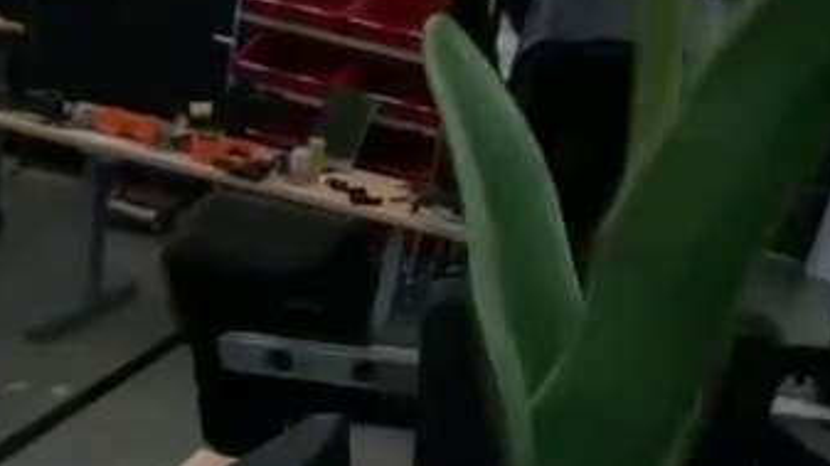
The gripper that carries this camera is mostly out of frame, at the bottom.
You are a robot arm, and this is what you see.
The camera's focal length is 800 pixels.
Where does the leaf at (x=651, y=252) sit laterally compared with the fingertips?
Right by 0.8 cm.
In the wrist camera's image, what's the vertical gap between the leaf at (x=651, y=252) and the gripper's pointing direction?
Up by 3.1 cm.
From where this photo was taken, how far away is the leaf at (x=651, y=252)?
Roughly 9.1 cm.
